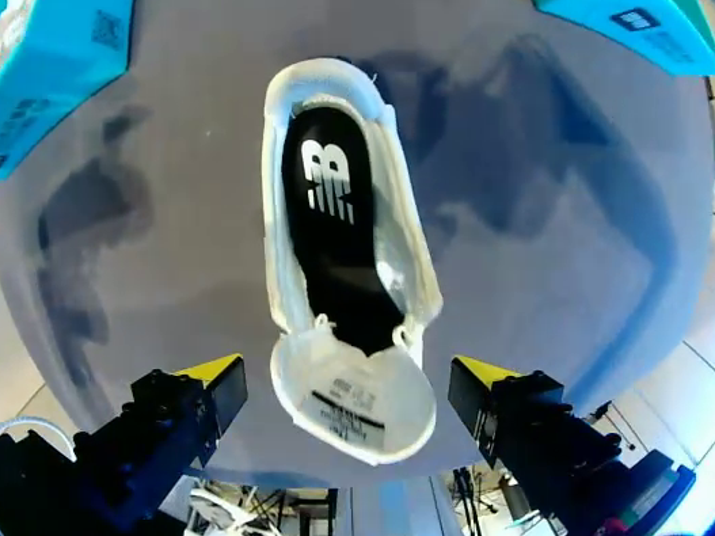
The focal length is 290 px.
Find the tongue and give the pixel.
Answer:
(349, 394)

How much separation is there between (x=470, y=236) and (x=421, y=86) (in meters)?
0.134

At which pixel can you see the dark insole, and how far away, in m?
(338, 213), 0.188 m

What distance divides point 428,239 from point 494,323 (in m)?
0.124

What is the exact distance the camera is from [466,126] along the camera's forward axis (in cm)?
20.2

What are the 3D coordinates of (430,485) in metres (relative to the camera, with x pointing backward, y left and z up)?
(-0.639, -0.218, -0.636)

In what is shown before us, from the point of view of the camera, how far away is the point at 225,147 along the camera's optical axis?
19.9cm

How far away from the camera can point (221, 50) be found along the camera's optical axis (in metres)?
0.166

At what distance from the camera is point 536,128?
0.201 metres

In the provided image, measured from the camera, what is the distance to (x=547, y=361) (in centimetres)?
30.5

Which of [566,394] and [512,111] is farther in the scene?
[566,394]

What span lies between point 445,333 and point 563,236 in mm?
163

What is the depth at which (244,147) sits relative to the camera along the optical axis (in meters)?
0.200

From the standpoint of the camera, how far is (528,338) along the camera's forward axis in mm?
286

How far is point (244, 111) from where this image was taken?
0.622ft

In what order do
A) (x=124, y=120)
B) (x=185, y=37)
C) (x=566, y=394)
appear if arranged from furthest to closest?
(x=566, y=394) → (x=124, y=120) → (x=185, y=37)

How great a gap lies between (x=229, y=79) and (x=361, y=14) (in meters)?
0.120

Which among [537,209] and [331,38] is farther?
[537,209]

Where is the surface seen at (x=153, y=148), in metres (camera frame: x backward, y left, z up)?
(-0.192, 0.182, 0.106)

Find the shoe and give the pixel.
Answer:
[284, 277]
